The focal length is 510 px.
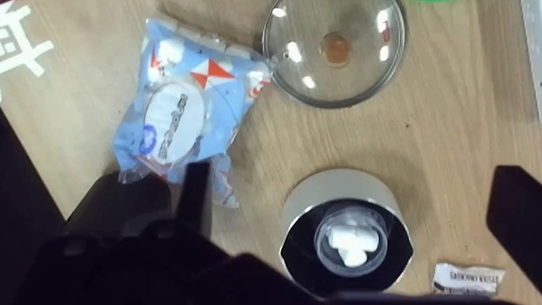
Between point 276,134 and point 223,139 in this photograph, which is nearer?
point 223,139

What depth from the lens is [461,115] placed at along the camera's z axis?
0.675m

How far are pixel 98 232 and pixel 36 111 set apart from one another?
0.784ft

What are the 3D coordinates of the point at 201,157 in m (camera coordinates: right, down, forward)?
(-0.088, 0.006, 0.647)

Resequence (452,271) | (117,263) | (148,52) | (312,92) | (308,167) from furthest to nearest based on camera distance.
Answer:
1. (452,271)
2. (308,167)
3. (312,92)
4. (148,52)
5. (117,263)

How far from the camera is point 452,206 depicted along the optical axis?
28.99 inches

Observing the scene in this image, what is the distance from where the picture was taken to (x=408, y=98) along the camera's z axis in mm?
664

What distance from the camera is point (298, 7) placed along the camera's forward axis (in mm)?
610

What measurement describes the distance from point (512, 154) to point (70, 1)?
1.991 feet

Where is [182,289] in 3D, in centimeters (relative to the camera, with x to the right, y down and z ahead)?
(-1.7, 2.7, 10.1)

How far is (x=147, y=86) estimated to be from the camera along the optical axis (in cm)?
60.9

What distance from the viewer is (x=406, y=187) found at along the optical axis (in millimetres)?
722

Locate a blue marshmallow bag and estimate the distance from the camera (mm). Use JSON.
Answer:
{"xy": [196, 96], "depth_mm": 597}

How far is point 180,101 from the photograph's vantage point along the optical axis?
599mm

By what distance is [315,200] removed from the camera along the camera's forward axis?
64.3 centimetres

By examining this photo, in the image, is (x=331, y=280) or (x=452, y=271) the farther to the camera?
(x=452, y=271)

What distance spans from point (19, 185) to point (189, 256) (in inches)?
64.93

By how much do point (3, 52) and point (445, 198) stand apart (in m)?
0.625
